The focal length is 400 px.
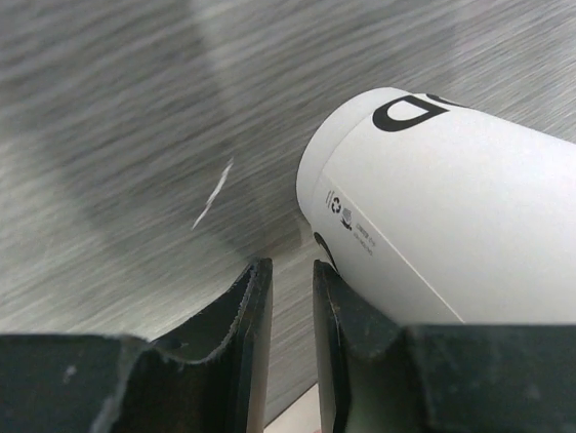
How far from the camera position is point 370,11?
0.12 meters

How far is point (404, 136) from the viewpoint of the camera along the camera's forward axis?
0.11m

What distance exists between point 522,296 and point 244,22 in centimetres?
9.0

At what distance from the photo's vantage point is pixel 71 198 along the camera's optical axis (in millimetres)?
108

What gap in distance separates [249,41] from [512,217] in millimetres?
77

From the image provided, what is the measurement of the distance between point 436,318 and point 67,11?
0.10 metres

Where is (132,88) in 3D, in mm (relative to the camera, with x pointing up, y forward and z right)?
(31, 100, -38)

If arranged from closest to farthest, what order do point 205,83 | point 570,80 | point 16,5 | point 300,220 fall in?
point 16,5 → point 205,83 → point 300,220 → point 570,80

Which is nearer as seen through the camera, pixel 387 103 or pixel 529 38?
pixel 387 103

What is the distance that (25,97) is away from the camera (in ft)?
0.30

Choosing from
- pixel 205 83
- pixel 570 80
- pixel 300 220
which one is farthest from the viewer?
pixel 570 80

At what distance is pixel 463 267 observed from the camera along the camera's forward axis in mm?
82

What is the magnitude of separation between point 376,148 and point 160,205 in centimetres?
6.6

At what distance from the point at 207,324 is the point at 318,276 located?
4.7 cm

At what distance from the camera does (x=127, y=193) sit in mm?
115

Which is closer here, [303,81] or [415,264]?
[415,264]

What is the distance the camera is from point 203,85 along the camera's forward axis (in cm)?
10.7

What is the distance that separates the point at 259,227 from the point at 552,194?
0.303ft

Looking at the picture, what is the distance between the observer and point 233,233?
14.1 cm

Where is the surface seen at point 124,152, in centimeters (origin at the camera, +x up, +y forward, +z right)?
(1.7, 10.7, -4.3)

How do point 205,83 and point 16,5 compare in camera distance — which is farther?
point 205,83

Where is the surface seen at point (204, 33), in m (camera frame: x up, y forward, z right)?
(0.045, 0.100, -0.021)

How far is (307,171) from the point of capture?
133 mm
